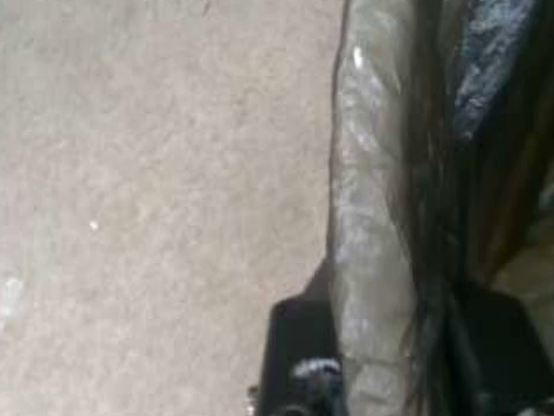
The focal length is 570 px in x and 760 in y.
Quick one: depth of the surface at [177, 15]? -> 42.9 centimetres.
The surface at [255, 324] and the surface at [163, 55]: which one is nearer to the camera? -> The surface at [255, 324].
Let me know the depth of the surface at [103, 220]. -> 38.2 centimetres.
Tell me how far into the scene the surface at [220, 73] sits, measured from the camera. -> 40.4 centimetres.
depth of the surface at [317, 150] -> 36.8 centimetres.
The surface at [64, 137] — depth? -> 41.2 centimetres.
Next, the distance between the surface at [64, 137] and the surface at [220, 73]. -> 11.3 centimetres.
What's the length of the vector from the surface at [163, 55] to the surface at [103, 220]? -> 9.9 centimetres.
